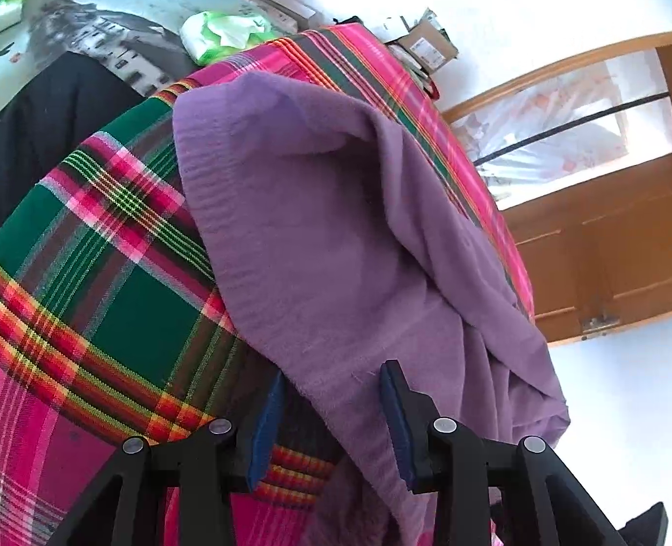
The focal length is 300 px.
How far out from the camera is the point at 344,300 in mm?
159

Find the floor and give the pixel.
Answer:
[633, 418]

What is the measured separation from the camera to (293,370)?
0.430 ft

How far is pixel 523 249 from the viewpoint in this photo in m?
1.457

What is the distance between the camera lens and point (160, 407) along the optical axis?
0.097 meters

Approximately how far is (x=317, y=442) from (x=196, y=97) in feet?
0.619

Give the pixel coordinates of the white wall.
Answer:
(511, 7)

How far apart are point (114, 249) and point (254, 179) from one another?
2.98 inches

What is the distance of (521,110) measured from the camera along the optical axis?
1.268m

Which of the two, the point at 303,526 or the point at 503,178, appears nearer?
the point at 303,526

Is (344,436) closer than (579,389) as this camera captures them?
Yes

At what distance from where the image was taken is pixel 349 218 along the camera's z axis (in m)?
0.179

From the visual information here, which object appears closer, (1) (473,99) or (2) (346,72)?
(2) (346,72)

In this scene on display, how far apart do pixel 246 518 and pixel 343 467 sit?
63mm

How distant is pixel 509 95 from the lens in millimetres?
1031

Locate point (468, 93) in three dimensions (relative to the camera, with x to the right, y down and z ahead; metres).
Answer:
(0.596, -0.826, 1.101)

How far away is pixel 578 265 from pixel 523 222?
540mm

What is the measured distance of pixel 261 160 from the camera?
14.6 centimetres

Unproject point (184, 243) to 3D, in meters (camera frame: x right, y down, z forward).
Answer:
(-0.068, -0.014, 0.124)
